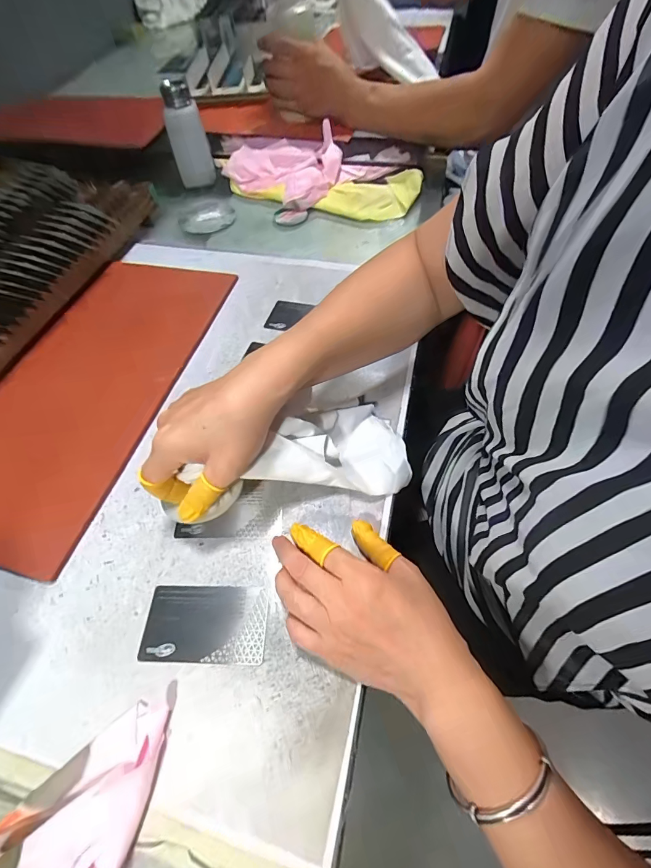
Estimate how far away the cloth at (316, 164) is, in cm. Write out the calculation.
Endpoints: (222, 173), (390, 168)
Physical size ≈ 27.2 cm
Size in pixels = sqrt((390 - 222)^2 + (173 - 168)^2) = 168 px
Focal length ≈ 390 px
Depth = focal length * physical size / size in pixels = 390 * 27.2 / 168 = 63.1 cm
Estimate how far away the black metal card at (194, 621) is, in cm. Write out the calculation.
Endpoints: (145, 622), (266, 628)
Physical size ≈ 8.7 cm
Size in pixels = sqrt((266 - 145)^2 + (628 - 622)^2) = 121 px
Depth = focal length * physical size / size in pixels = 390 * 8.7 / 121 = 28.0 cm
